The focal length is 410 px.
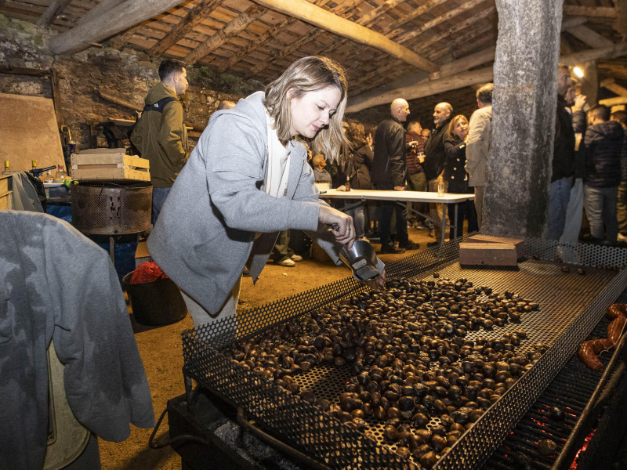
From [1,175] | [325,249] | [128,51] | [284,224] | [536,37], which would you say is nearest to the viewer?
[284,224]

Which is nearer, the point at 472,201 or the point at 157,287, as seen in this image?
the point at 157,287

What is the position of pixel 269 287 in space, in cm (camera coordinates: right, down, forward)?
(-52, 62, 483)

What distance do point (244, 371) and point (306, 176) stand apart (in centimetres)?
103

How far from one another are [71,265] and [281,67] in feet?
28.8

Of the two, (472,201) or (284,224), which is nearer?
(284,224)

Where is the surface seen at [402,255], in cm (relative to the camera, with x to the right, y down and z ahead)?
(139, 32, 630)

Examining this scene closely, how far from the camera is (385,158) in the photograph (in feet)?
20.9

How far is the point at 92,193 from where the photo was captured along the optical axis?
11.7 ft

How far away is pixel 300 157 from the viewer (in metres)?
1.85

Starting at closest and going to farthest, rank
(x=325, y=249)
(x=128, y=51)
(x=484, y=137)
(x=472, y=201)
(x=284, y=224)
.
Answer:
(x=284, y=224) < (x=325, y=249) < (x=484, y=137) < (x=472, y=201) < (x=128, y=51)

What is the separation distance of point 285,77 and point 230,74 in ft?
26.9

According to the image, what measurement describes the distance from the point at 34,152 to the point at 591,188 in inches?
319

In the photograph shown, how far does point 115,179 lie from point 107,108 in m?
3.84

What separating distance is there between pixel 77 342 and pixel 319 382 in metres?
0.81

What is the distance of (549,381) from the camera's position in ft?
4.82

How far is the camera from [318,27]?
7331 millimetres

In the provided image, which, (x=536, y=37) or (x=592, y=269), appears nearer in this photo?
(x=592, y=269)

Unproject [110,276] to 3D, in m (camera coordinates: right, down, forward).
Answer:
(-0.66, 0.14, 1.34)

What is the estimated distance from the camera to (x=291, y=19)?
7137mm

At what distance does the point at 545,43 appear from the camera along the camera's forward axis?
3368mm

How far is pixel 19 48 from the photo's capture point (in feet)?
19.9

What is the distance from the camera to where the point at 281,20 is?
722 centimetres
